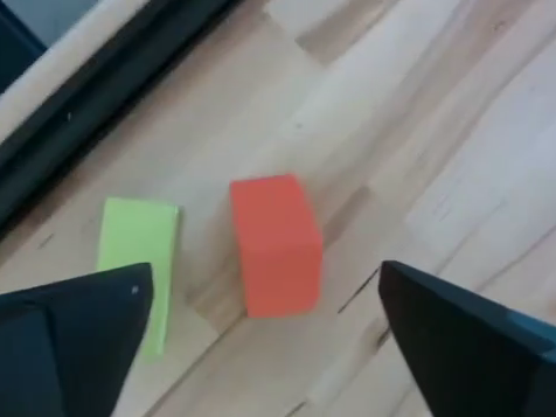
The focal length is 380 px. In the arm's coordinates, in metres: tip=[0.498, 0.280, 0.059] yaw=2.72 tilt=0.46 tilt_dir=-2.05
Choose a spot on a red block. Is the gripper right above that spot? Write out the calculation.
Red block: at (277, 244)
Where the gripper would land: (257, 275)
Error right in the picture: about 0.007 m
Error up in the picture: about 0.011 m
Picture right, in the arm's axes = (cos(yaw), sin(yaw)) = (cos(2.72), sin(2.72)) = (-0.912, 0.409)
Picture up, in the arm's axes = (-sin(yaw), cos(yaw)) = (-0.409, -0.912)
Move = error right * picture right + error up * picture up = 0.007 * (-0.912, 0.409) + 0.011 * (-0.409, -0.912) = (-0.011, -0.007) m
Goal = tip + move = (0.498, 0.280) + (-0.011, -0.007) = (0.487, 0.273) m
Length of the move = sqrt((-0.011)^2 + (-0.007)^2) = 0.013 m
Lined up (within 0.02 m)? 0.013 < 0.02, so yes
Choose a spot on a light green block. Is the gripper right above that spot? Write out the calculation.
Light green block: at (139, 236)
Where the gripper would land: (257, 275)
Error right in the picture: about -0.045 m
Error up in the picture: about 0.015 m
Picture right, in the arm's axes = (cos(yaw), sin(yaw)) = (cos(2.72), sin(2.72)) = (-0.912, 0.409)
Picture up, in the arm's axes = (-sin(yaw), cos(yaw)) = (-0.409, -0.912)
Move = error right * picture right + error up * picture up = -0.045 * (-0.912, 0.409) + 0.015 * (-0.409, -0.912) = (0.035, -0.032) m
Goal = tip + move = (0.498, 0.280) + (0.035, -0.032) = (0.533, 0.248) m
Length of the move = sqrt(0.035^2 + (-0.032)^2) = 0.047 m
Lined up (within 0.02 m)? 0.047 >= 0.02, so no
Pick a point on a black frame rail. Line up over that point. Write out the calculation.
Black frame rail: at (89, 117)
Where the gripper would land: (257, 275)
Error right in the picture: about -0.066 m
Error up in the picture: about 0.061 m
Picture right, in the arm's axes = (cos(yaw), sin(yaw)) = (cos(2.72), sin(2.72)) = (-0.912, 0.409)
Picture up, in the arm's axes = (-sin(yaw), cos(yaw)) = (-0.409, -0.912)
Move = error right * picture right + error up * picture up = -0.066 * (-0.912, 0.409) + 0.061 * (-0.409, -0.912) = (0.035, -0.083) m
Goal = tip + move = (0.498, 0.280) + (0.035, -0.083) = (0.533, 0.197) m
Length of the move = sqrt(0.035^2 + (-0.083)^2) = 0.090 m
Lined up to begin with (within 0.02 m)? 0.090 >= 0.02, so no
